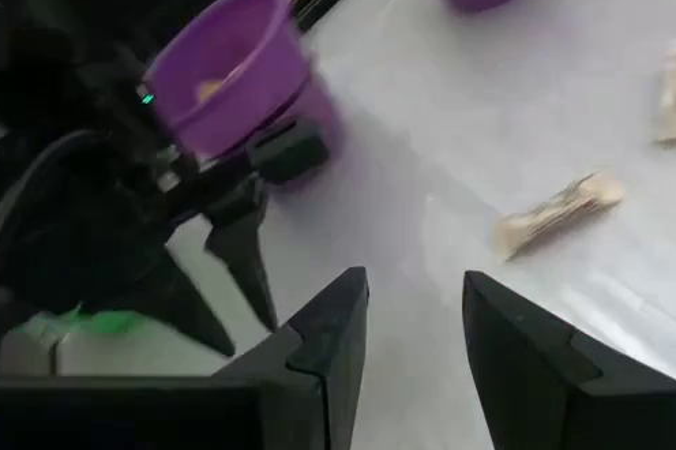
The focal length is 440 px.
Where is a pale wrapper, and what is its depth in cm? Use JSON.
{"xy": [594, 192], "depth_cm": 27.1}
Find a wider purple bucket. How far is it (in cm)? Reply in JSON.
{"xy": [236, 48], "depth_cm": 43.4}
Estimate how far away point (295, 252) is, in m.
0.39
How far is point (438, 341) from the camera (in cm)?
27.7
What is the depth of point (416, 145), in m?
0.38
